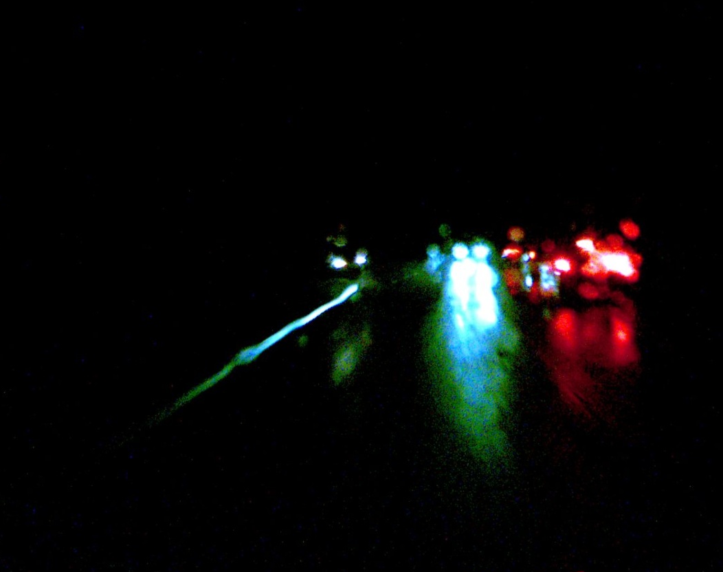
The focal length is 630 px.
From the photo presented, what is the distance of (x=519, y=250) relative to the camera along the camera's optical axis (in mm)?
33742

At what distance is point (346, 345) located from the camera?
11241 mm

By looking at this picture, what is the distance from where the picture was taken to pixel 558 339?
1011 cm

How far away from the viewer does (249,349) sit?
10.5 m

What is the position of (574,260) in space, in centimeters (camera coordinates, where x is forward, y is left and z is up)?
(1543, -543, 60)

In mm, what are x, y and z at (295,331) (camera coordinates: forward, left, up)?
(13233, 1301, -947)

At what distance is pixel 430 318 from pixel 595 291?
4.56 meters

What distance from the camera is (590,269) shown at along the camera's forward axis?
1527cm

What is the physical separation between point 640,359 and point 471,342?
295 cm

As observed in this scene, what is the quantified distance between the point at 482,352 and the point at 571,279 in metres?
7.02

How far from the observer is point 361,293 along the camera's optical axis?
2255 centimetres

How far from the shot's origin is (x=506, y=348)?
960cm

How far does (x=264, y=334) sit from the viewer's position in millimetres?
12137

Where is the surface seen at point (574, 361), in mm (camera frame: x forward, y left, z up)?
(8248, -2891, -1036)

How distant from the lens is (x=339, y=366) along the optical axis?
9133mm
